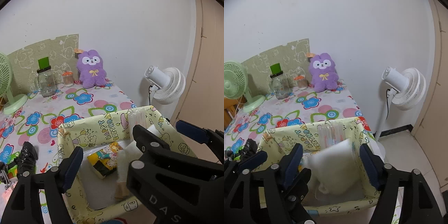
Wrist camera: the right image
For the white floor fan @ (404,87) versus the point at (367,108), the deeper object is the point at (367,108).
Seen from the camera, the point at (384,111) lies at a depth of 76.3 centimetres.
From the viewpoint of this photo, the point at (360,49) is 55.0 centimetres away.
From the camera's viewpoint, the closer of the point at (269,191) and the point at (399,42) is the point at (269,191).
Seen from the camera, the point at (262,89) lies at a depth of 58.0 centimetres.
The point at (346,143) sits 15.6 centimetres from the camera.
